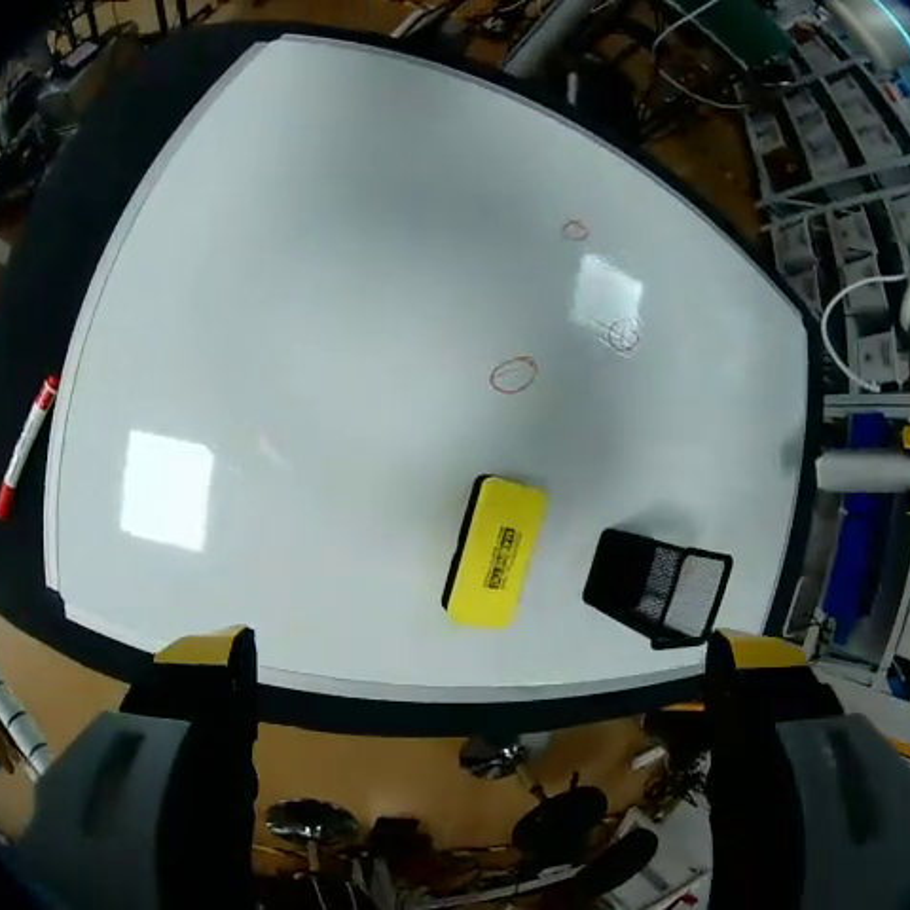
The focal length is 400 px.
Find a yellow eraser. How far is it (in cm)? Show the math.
Pixel: (503, 520)
Edges: (473, 627), (514, 483)
Apparent span = √((514 − 473)² + (627 − 483)²) = 150 px
Actual span ≈ 10.9 cm
Distance from the camera = focal length × actual span / apparent span = 400 × 10.9 / 150 = 29.1 cm
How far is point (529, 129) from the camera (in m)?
0.292
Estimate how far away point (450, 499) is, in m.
0.289
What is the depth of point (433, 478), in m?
0.284
